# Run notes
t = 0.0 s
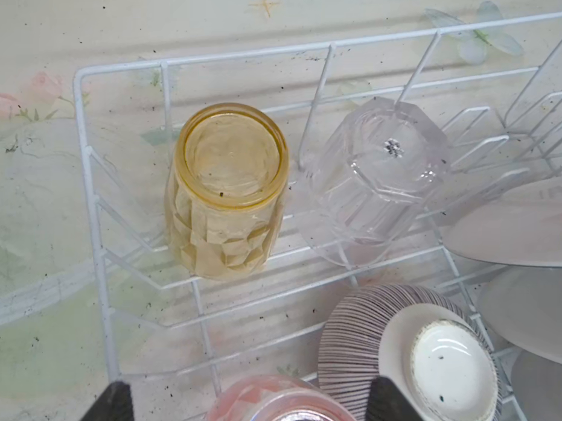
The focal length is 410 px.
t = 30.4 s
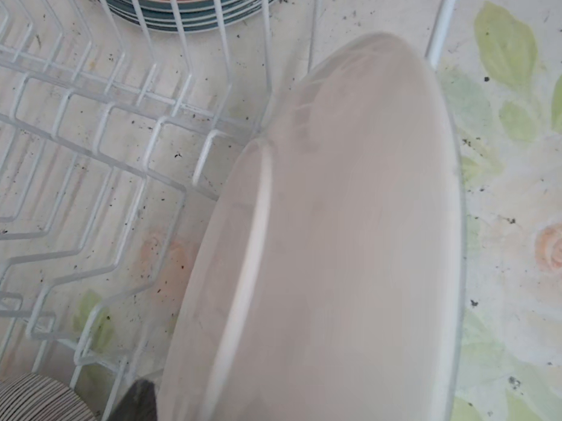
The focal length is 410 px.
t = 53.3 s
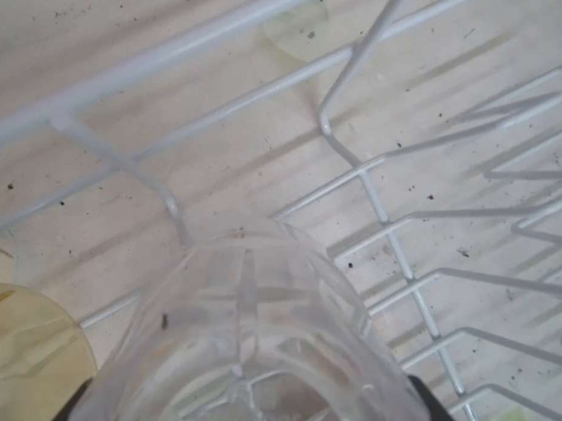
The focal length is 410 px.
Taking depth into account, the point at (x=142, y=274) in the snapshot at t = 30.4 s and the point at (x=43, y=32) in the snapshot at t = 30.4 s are 18.7 centimeters apart.
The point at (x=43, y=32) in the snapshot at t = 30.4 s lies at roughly 28.3 centimeters from the camera.
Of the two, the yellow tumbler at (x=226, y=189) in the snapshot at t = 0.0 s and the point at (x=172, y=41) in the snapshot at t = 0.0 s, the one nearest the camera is the yellow tumbler at (x=226, y=189) in the snapshot at t = 0.0 s.
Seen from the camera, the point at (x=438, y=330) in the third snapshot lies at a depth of 21.1 centimeters.
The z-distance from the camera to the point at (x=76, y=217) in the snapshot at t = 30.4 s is 26.8 centimeters.
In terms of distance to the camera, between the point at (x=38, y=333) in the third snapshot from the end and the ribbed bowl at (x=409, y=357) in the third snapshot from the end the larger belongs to the point at (x=38, y=333) in the third snapshot from the end.
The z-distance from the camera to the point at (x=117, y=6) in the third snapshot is 17.9 centimeters.
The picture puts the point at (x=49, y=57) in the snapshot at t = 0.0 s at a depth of 34.0 centimeters.
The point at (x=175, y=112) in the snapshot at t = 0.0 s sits 34.7 centimeters from the camera.
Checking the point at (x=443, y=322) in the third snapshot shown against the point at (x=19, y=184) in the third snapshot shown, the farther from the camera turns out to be the point at (x=443, y=322) in the third snapshot shown.
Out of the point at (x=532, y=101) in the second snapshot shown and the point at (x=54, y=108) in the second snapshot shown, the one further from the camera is the point at (x=54, y=108) in the second snapshot shown.
